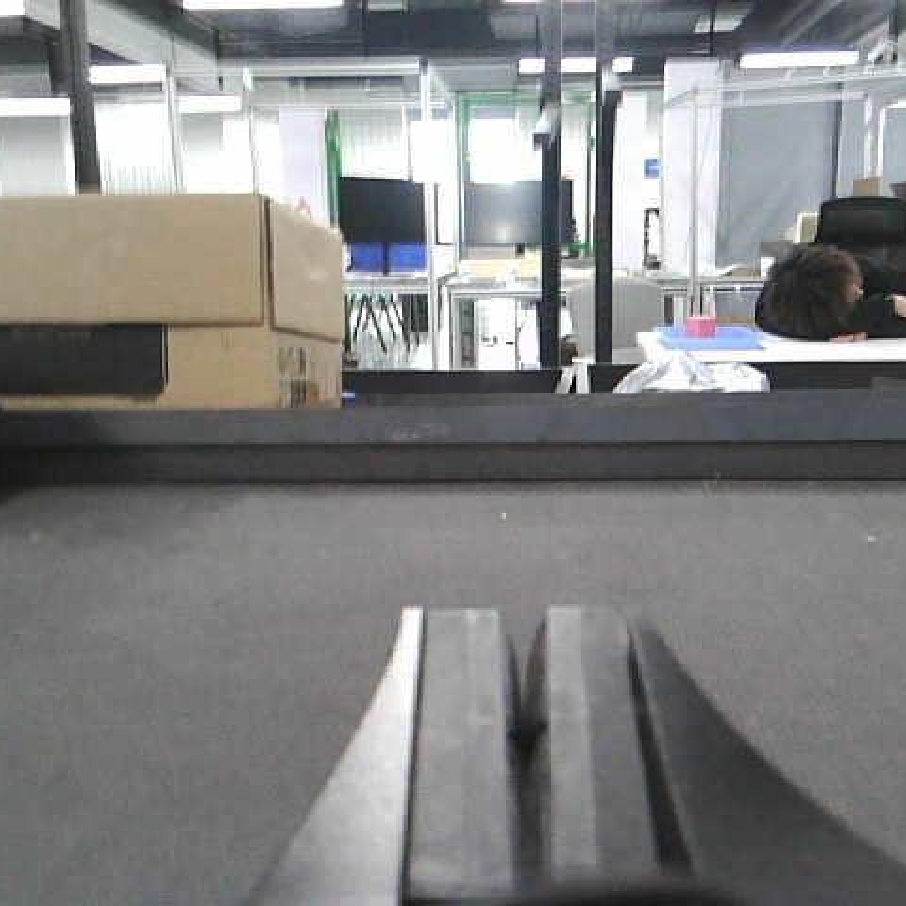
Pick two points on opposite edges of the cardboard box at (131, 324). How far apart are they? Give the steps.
True span ~ 20.7 cm
Endpoints: (131, 197), (131, 406)
Span in the image = 406 - 197 = 209 px
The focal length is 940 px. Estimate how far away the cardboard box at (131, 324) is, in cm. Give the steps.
Distance = focal length * true span / span in the image = 940 * 20.7 / 209 = 93.1 cm
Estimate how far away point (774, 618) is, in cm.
59.4
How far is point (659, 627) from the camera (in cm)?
59.7
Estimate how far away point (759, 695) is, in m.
0.500
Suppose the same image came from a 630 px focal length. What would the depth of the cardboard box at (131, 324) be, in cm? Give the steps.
Distance = focal length * true span / span in the image = 630 * 20.7 / 209 = 62.4 cm
